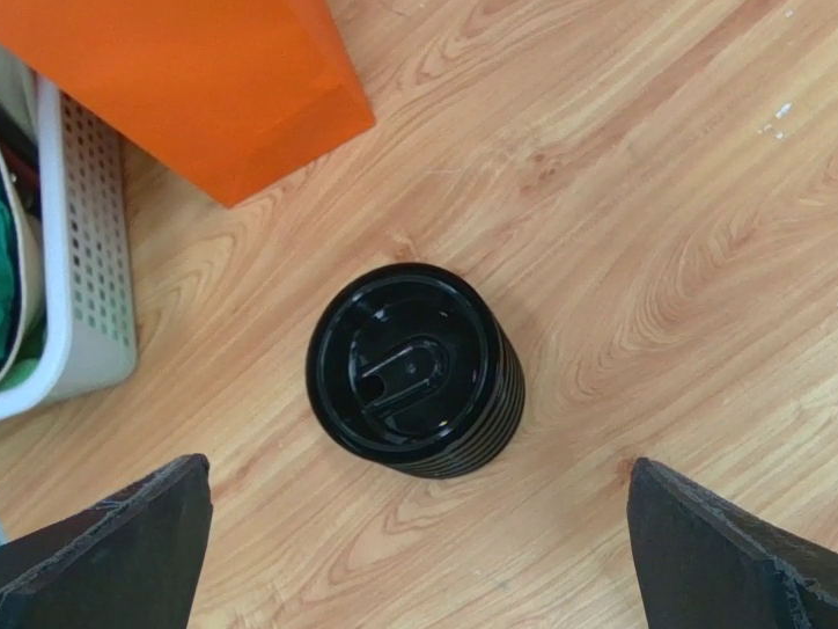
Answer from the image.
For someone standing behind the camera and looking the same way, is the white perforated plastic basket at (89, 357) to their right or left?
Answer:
left
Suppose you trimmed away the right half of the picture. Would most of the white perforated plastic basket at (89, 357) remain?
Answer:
yes
